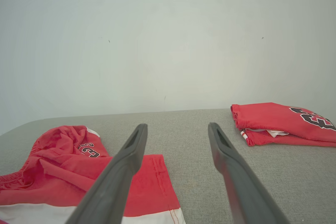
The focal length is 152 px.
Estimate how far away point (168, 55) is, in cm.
58.9
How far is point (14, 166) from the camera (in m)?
0.31
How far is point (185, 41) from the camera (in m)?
0.56
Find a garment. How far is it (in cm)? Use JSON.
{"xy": [61, 165], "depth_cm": 23.0}
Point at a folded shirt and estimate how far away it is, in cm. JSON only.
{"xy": [280, 124], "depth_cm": 30.8}
